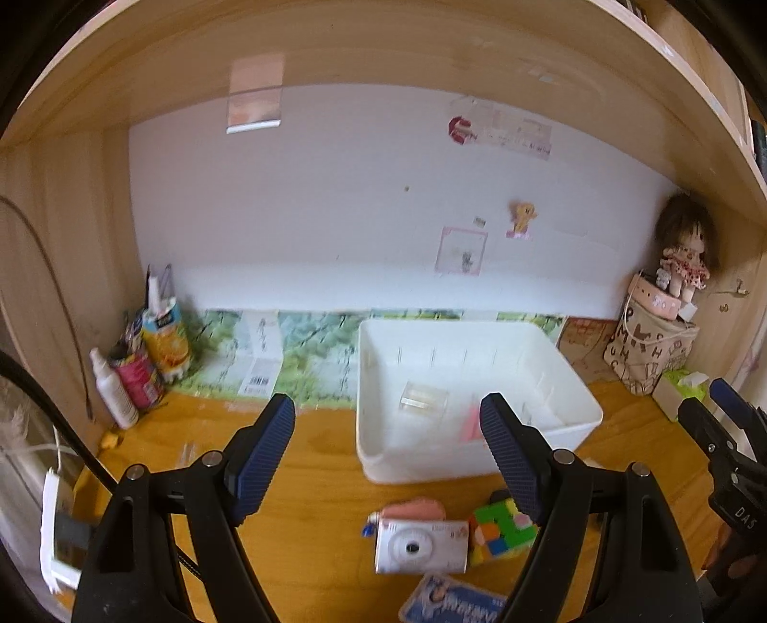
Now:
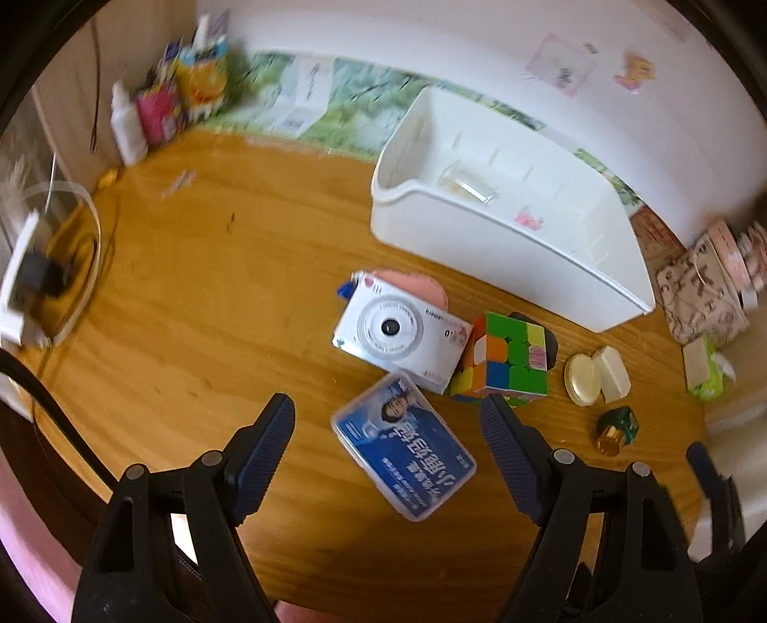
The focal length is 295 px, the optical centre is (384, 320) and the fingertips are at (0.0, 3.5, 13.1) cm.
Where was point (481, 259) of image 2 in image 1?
[455, 468]
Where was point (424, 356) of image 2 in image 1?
[443, 554]
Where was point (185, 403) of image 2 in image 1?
out of view
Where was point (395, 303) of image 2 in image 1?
[409, 532]
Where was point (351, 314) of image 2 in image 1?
[381, 549]
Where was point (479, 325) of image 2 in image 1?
[472, 520]
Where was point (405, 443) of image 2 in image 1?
[455, 610]
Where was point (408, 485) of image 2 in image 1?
out of view
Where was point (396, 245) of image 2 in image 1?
[389, 482]
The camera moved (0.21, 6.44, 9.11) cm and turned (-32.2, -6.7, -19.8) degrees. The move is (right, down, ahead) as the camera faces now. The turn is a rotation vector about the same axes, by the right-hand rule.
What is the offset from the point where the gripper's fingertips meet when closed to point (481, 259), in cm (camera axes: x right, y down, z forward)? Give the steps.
Same point in image 1: (455, 468)
Lens distortion: too large to triangulate
Depth ≈ 24.1 cm
Right of the camera ≈ 8.4 cm
Down from the camera ≈ -5.3 cm
Offset = (right, down, depth) − fingertips = (8.4, -5.3, 24.1) − (0.0, 3.5, 13.1) = (8.4, -8.8, 11.0) cm
Between the fingers? no
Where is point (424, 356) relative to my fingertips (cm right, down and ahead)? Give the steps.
Same point in image 1: (443, 554)
Lens distortion: too large to triangulate
Depth ≈ 19.9 cm
Right of the camera = (x − centre x) × depth / focal length = (424 − 384) × 19.9 / 295 = 2.7 cm
Down from the camera = (y − centre y) × depth / focal length = (356 − 320) × 19.9 / 295 = 2.4 cm
Offset = (right, down, depth) − fingertips = (2.7, 2.4, 19.9) − (0.0, 3.5, 13.1) = (2.7, -1.1, 6.8) cm
Between the fingers? no
